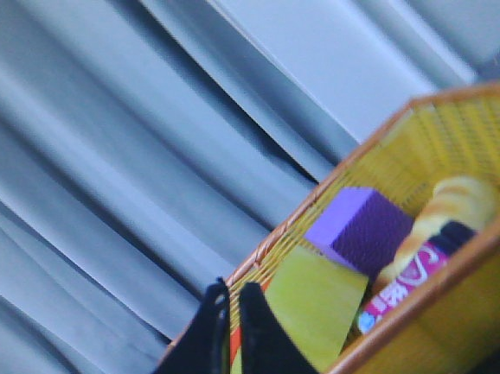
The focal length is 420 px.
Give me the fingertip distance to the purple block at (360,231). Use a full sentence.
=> The gap from the gripper tips to the purple block at (360,231) is around 0.241 m.
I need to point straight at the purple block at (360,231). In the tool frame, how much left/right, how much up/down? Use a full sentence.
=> The sideways and vertical offset from the gripper's axis to the purple block at (360,231) is 0.108 m right and 0.071 m down.
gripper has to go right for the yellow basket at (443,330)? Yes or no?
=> Yes.
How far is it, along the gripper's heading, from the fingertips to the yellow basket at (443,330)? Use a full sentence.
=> In the pointing direction, the distance still to close between the jaws and the yellow basket at (443,330) is 0.060 m.
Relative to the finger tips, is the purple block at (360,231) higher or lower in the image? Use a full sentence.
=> In the image, the purple block at (360,231) appears higher than the finger tips.
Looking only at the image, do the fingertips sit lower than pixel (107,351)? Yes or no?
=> No.
